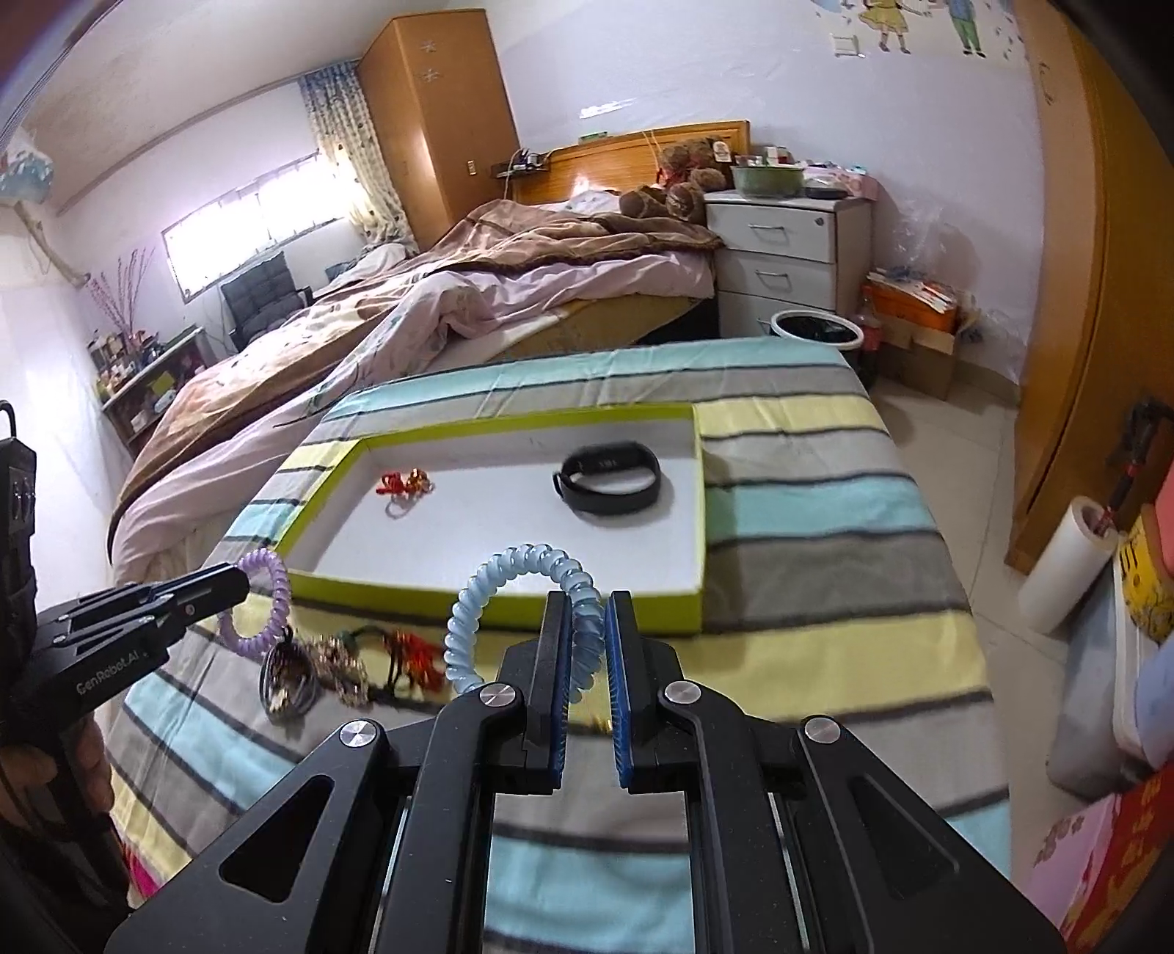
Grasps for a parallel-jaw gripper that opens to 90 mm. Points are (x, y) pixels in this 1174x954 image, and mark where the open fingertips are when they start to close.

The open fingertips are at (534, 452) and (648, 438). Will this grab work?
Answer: No

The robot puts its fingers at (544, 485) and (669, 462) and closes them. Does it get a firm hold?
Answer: Yes

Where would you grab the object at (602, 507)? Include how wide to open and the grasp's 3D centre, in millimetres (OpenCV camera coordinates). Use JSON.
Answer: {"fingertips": [[547, 488], [675, 481]], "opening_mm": 83, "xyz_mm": [17, -5, 285]}

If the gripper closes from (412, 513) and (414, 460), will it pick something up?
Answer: No

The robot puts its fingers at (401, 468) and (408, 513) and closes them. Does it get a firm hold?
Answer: Yes

